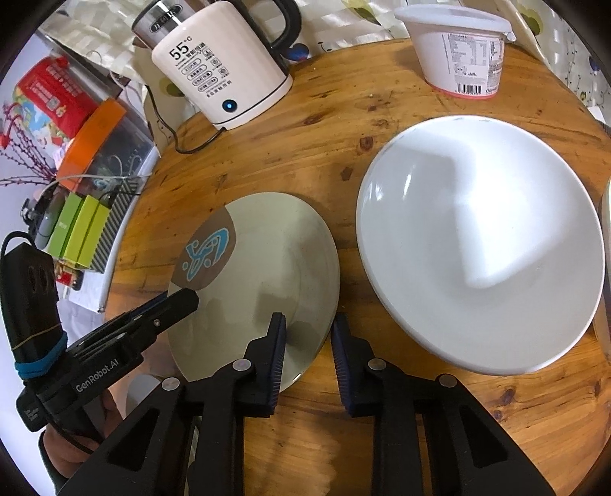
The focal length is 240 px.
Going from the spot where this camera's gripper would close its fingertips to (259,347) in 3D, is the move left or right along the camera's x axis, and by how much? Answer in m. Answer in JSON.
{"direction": "left", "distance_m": 0.020}

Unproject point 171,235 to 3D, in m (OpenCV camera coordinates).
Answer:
(-0.161, -0.028, 0.249)

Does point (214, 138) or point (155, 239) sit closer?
point (155, 239)

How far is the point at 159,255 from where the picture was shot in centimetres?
24.8

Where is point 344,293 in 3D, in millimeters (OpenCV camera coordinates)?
(23, 21, 137)

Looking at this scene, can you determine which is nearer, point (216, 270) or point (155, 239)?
point (216, 270)

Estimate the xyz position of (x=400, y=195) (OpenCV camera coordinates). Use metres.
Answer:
(0.038, -0.025, 0.086)

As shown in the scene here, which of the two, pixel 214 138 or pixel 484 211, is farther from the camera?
pixel 214 138

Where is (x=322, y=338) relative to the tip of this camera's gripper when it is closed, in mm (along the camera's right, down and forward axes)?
(8, 3, -17)

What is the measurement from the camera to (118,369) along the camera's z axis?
0.275ft

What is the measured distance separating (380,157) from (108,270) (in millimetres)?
521

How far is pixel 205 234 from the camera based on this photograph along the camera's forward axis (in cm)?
18.4

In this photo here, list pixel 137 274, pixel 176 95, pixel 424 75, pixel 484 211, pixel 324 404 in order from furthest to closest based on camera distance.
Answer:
pixel 176 95, pixel 137 274, pixel 424 75, pixel 324 404, pixel 484 211

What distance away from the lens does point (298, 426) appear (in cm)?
11.7

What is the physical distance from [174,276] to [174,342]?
58 millimetres

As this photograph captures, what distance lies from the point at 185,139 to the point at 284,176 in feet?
1.06

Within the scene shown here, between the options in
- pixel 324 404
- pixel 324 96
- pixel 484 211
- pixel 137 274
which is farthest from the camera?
pixel 137 274

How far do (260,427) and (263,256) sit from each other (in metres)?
0.12

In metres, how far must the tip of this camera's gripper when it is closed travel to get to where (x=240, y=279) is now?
0.06

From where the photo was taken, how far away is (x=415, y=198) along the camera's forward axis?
0.288 feet

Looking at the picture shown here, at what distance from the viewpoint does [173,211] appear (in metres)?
0.27

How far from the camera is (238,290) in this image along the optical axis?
16.0cm

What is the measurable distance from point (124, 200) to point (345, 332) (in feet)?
1.77

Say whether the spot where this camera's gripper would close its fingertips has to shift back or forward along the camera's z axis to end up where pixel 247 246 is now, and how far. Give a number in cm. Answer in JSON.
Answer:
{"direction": "forward", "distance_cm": 4.0}

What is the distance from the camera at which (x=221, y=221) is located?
7.17 inches

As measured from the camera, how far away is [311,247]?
13.9 cm

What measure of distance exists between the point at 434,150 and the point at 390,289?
0.219ft
